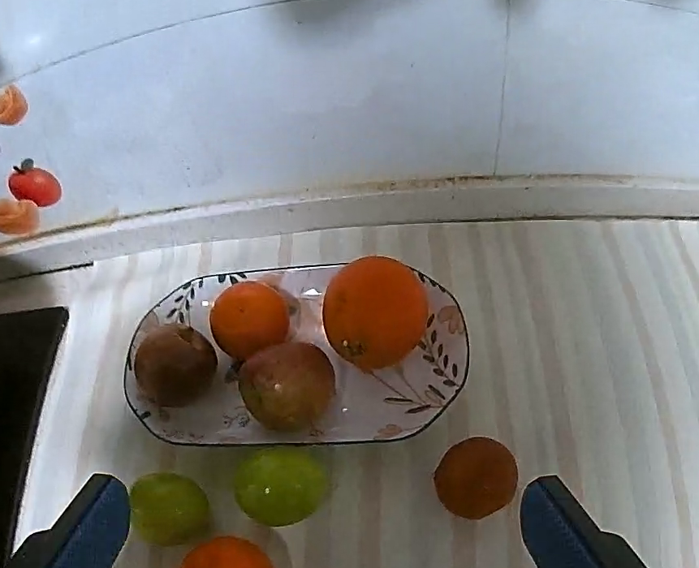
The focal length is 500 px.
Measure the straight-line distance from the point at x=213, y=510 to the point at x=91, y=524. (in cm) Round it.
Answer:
I'd say 28 centimetres.
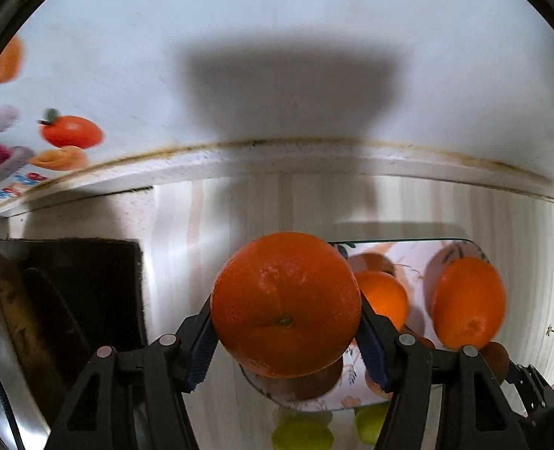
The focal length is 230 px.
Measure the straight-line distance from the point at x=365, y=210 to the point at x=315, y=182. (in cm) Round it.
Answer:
I'd say 5 centimetres.
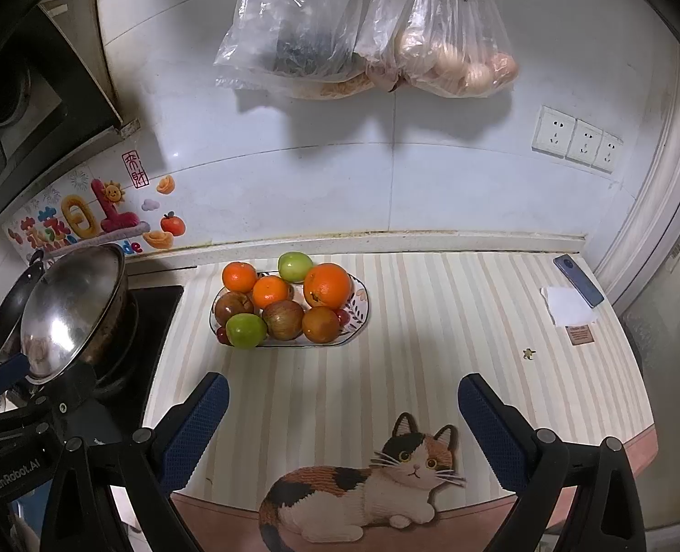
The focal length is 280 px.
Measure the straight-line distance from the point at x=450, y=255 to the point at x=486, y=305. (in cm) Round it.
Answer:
I'd say 14 centimetres.
